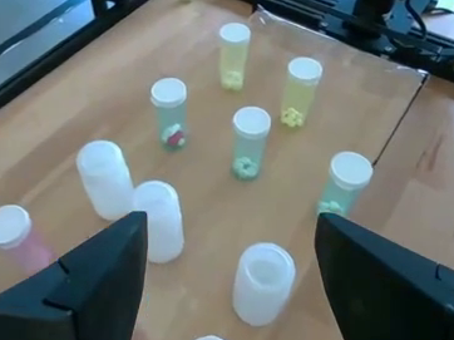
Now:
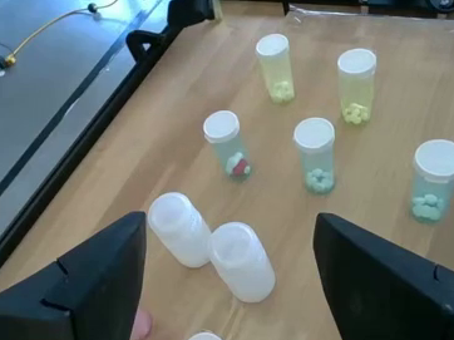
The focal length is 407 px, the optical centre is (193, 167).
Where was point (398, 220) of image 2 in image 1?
[304, 219]
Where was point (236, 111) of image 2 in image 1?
[186, 83]
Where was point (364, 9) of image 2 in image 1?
[321, 32]
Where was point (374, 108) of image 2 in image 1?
[308, 117]
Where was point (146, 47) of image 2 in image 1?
[109, 5]
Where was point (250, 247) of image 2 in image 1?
[169, 207]
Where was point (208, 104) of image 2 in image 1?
[157, 78]
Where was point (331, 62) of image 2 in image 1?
[283, 65]
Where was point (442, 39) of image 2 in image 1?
[379, 74]
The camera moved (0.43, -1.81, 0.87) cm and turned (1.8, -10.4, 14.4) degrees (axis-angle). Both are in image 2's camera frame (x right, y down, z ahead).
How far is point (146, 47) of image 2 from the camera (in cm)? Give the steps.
Match in image 1: (109, 5)
Lens distortion: small
With the camera's turn undone = (109, 5) rotated by (-1.8, 10.4, -14.4) degrees = (149, 40)
Shift in y = 40 - 47 = -7 px, too small to triangulate
Depth by eye ≈ 75.0 cm
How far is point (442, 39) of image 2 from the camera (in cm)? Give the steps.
Match in image 1: (379, 74)
Lens distortion: small
With the camera's turn undone = (379, 74) rotated by (-1.8, 10.4, -14.4) degrees = (443, 22)
Shift in y = 22 - 39 = -17 px
Pixels from centre = 22 - 167 = -145 px
Depth = (focal length · move down - pixels from centre · move ahead) / shift = (407 · (-1.81) - (-145) · 0.87) / (-17) = (-736.67 - (-126.15)) / (-17) = -610.52 / (-17) = 35.9 cm
